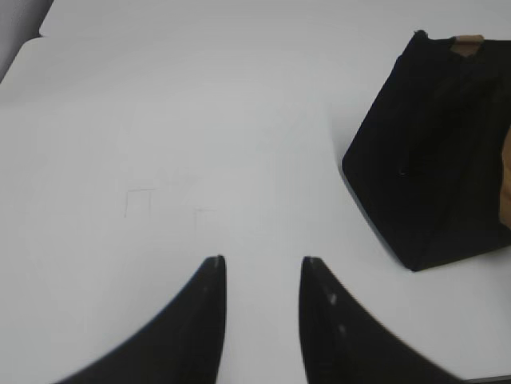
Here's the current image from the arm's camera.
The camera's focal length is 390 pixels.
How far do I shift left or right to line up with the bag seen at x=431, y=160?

Right by 13.0 centimeters

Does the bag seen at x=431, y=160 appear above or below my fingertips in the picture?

Above

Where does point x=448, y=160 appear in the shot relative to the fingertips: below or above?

Above

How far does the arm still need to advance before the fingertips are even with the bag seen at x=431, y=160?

18.8 centimeters

